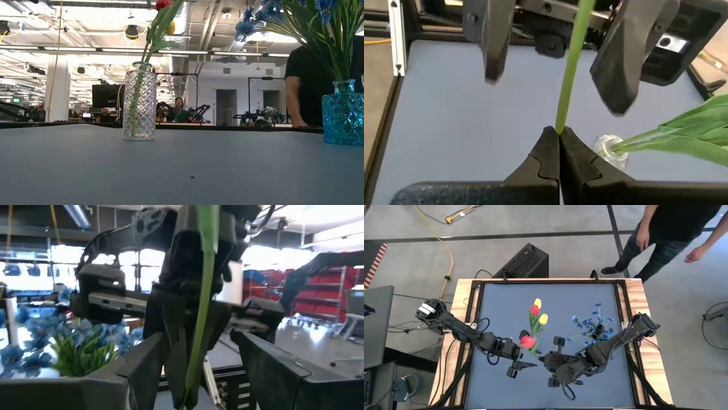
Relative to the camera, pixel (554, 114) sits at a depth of 0.463 m.
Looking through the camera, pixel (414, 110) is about 0.396 m away.
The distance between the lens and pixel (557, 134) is 0.095 m.
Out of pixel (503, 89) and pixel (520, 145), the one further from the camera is pixel (503, 89).
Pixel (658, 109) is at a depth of 0.537 m.
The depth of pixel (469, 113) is 0.420 m.
